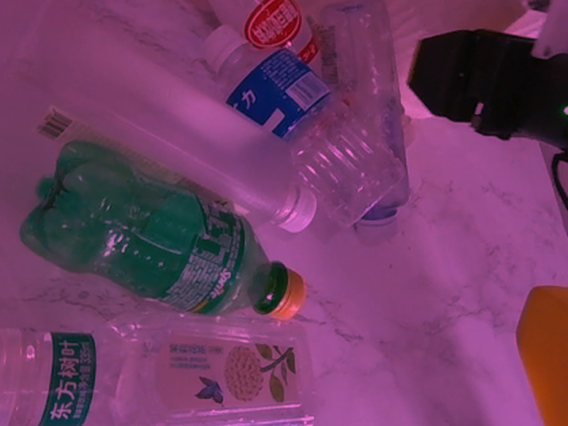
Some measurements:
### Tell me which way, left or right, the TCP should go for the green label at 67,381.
Left

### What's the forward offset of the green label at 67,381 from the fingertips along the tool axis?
72 mm

